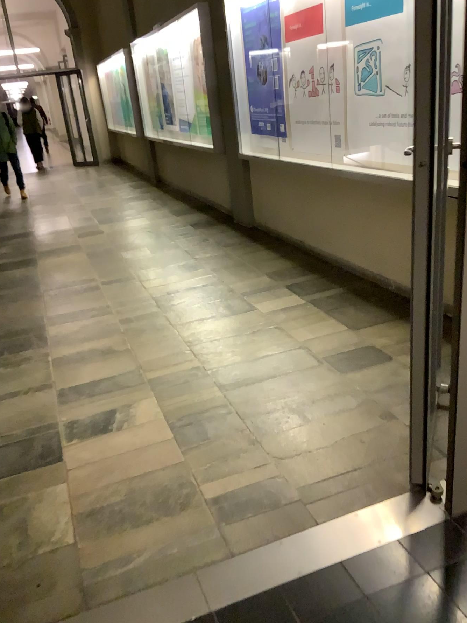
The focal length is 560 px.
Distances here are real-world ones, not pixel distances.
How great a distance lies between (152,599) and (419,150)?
65.1 inches

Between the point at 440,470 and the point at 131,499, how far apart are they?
3.61 ft

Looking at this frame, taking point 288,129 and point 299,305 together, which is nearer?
point 299,305

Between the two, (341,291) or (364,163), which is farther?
(341,291)

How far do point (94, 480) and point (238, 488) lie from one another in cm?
58

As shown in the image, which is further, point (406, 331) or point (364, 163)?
point (364, 163)

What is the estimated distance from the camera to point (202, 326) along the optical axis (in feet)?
11.6

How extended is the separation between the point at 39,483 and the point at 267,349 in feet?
4.60

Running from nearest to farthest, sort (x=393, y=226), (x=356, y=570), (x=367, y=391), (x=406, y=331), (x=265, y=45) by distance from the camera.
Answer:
(x=356, y=570) → (x=367, y=391) → (x=406, y=331) → (x=393, y=226) → (x=265, y=45)

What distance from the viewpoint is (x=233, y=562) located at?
1714 millimetres

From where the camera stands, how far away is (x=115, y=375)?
3016mm

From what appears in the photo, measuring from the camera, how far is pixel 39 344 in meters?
3.54

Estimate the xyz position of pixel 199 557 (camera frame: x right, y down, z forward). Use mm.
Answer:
(-106, 769, 1752)

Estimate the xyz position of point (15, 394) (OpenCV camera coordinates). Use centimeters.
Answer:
(-115, 44, 294)

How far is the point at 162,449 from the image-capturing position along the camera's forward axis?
2330 millimetres

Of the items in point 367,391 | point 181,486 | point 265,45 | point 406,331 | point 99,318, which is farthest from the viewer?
point 265,45

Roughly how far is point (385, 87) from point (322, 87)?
0.80 meters

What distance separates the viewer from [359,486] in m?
1.98

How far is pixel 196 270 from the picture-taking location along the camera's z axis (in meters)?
4.65

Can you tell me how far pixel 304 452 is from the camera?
2202 millimetres

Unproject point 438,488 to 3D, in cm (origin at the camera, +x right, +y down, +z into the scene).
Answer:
(68, 59, 187)

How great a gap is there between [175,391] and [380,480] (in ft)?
3.76

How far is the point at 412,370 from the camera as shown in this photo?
2.09 metres
